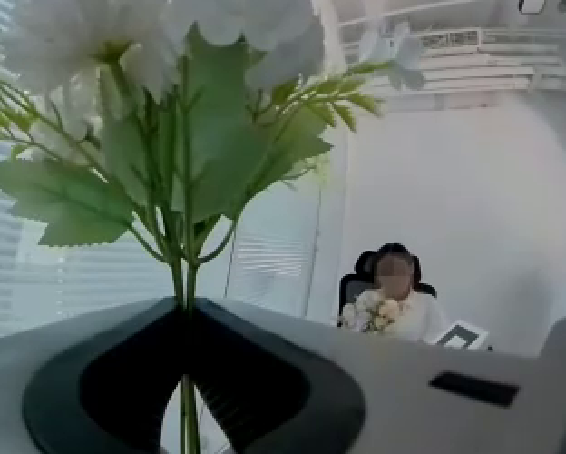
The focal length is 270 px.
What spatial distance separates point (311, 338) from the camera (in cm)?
8.8

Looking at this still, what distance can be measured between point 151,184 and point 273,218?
109.8cm

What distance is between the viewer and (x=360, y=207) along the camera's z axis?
111.18 inches

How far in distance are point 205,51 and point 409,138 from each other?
10.503 feet

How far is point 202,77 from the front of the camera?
76 millimetres

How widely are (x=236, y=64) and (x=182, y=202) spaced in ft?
0.167

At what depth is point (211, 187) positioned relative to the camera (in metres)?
0.091

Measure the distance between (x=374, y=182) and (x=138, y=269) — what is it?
2.665 meters

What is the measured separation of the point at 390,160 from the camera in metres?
2.861

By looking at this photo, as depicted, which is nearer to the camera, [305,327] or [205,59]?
[205,59]

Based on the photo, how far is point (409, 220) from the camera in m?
2.630

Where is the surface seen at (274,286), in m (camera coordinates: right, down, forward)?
(-0.031, 0.263, 1.269)

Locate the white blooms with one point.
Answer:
(167, 24)

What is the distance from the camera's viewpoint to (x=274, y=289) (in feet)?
4.205

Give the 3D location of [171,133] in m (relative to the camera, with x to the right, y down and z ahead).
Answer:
(-0.035, -0.030, 0.080)

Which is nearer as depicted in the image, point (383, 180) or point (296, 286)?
point (296, 286)

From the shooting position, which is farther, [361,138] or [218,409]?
[361,138]

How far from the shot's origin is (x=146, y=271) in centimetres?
57.3
